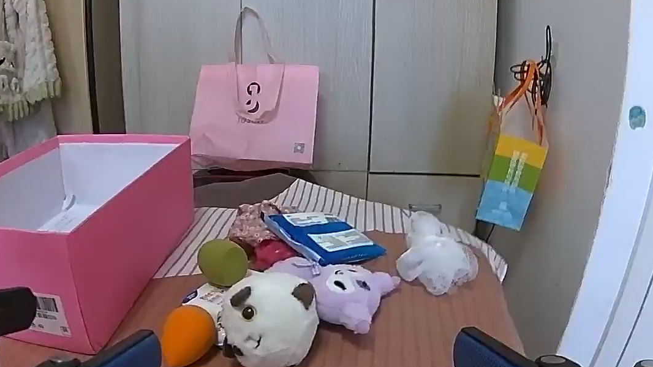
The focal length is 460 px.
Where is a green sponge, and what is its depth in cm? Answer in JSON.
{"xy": [223, 261], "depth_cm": 39.3}
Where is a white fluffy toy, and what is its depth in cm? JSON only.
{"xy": [271, 324], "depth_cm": 30.2}
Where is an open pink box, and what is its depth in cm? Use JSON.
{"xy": [55, 251], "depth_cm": 29.1}
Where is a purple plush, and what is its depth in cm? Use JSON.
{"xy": [352, 291], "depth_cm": 37.3}
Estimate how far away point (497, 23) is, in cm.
116.6
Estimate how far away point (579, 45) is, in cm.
67.7
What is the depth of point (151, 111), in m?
1.22
